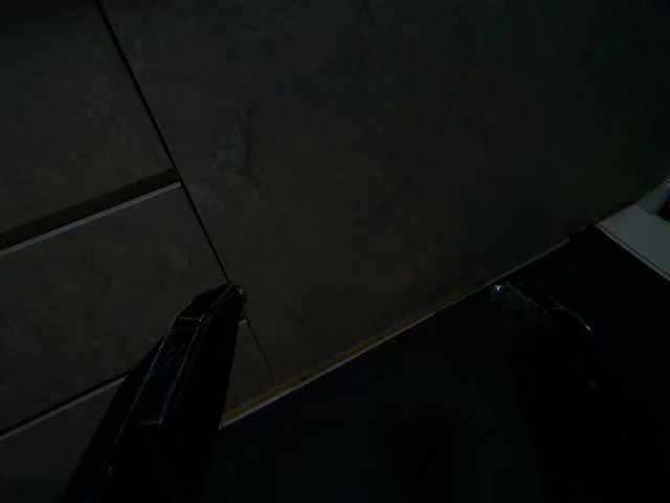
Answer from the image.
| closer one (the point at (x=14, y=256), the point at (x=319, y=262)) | the point at (x=14, y=256) |
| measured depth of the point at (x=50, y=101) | 32 cm |
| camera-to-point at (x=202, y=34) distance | 34 cm |
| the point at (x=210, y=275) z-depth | 52 cm |
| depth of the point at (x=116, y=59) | 32 cm |
